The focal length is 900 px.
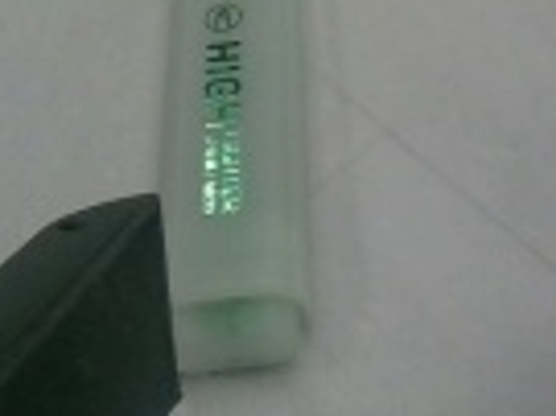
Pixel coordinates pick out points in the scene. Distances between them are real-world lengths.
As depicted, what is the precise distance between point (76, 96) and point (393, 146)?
6.4cm

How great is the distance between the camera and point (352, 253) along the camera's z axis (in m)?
0.157

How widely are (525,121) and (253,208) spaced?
0.181 feet

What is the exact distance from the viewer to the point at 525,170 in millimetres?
159

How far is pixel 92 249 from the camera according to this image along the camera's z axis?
0.085 meters

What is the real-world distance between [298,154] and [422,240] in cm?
2.6

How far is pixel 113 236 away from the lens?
8.7cm

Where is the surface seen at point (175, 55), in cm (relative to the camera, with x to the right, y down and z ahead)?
(-1.8, -2.8, 16.9)

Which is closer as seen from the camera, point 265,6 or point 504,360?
point 504,360

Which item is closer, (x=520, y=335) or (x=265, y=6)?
(x=520, y=335)

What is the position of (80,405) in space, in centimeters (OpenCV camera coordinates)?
(-1.6, 1.7, 7.9)

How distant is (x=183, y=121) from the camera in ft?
0.523

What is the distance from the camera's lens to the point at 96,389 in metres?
0.082

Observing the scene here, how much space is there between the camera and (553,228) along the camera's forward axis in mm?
153

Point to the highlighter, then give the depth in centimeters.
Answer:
(228, 133), 15.6 centimeters

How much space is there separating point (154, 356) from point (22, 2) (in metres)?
0.129

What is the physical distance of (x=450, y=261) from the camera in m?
0.153
